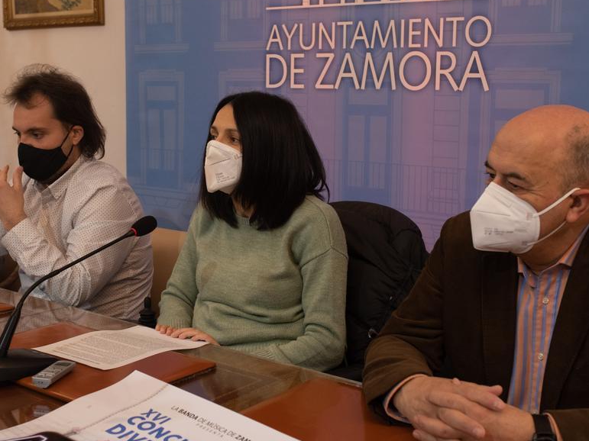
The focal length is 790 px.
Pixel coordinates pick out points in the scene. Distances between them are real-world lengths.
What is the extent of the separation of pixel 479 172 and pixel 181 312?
1.11 metres

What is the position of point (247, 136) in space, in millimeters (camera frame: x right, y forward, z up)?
(-113, 1904, 202)

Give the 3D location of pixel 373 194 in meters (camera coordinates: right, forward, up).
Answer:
(0.28, 2.82, 0.09)

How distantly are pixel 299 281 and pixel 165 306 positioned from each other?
40cm

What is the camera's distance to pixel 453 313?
1444 mm

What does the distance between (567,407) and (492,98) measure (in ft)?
4.52

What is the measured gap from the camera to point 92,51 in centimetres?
374

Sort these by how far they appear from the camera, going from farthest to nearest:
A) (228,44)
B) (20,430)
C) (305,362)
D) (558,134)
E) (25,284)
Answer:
(228,44), (25,284), (305,362), (558,134), (20,430)

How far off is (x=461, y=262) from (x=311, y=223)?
49cm

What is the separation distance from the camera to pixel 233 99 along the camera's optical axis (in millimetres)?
1975

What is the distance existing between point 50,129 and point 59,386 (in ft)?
3.89

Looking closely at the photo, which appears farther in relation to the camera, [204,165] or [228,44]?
[228,44]

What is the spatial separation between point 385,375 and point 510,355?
293 millimetres

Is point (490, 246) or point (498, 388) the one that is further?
point (490, 246)

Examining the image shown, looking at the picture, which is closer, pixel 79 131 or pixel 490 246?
pixel 490 246

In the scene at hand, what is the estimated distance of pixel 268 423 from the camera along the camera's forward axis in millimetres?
1130

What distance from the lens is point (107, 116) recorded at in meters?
3.74

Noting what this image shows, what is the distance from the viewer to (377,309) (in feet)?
6.09

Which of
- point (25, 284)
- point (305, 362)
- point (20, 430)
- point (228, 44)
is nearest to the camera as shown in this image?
point (20, 430)

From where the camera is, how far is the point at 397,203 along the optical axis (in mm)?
2755

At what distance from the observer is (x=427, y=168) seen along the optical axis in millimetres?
2668

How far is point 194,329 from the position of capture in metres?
1.72

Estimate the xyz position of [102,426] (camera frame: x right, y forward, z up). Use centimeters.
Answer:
(-27, 109, -29)
